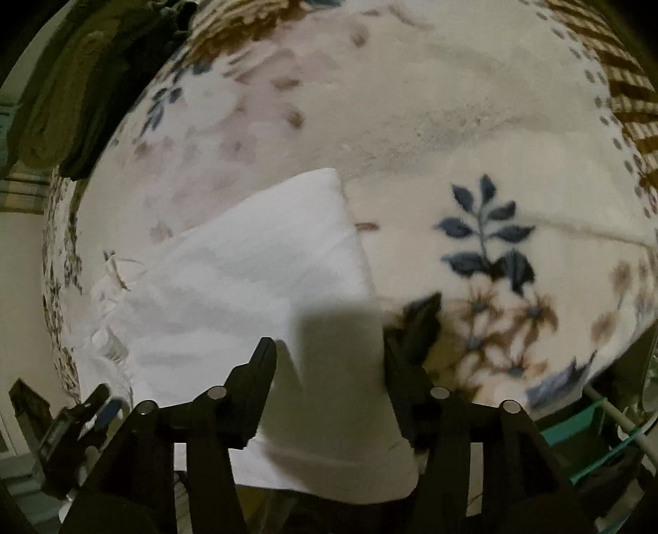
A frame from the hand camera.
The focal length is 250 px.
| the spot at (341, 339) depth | 12.2 centimeters. |
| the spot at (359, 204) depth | 12.3 centimeters. |
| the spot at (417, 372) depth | 8.8 centimeters. |
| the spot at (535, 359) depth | 9.7 centimeters. |
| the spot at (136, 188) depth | 17.2 centimeters. |
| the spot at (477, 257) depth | 10.7 centimeters. |
